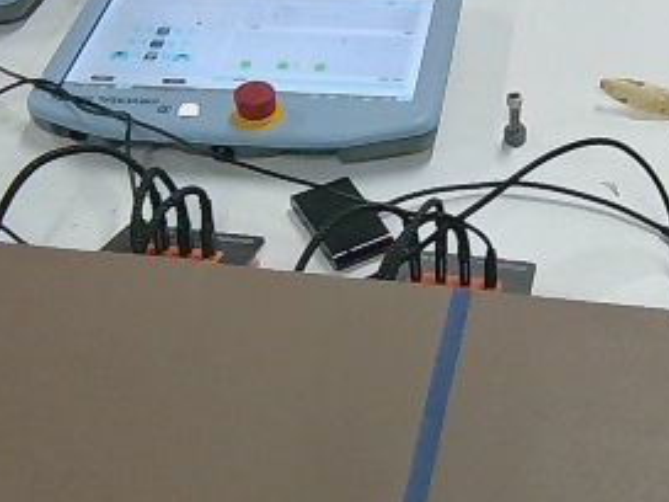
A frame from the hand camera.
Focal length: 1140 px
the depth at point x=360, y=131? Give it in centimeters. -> 77.7
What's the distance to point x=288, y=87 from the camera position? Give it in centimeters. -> 82.1
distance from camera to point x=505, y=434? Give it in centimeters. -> 49.7
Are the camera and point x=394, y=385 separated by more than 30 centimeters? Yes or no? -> Yes
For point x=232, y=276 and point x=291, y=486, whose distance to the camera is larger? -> point x=232, y=276
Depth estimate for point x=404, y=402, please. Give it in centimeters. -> 51.6
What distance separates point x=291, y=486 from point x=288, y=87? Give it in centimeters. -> 39.7
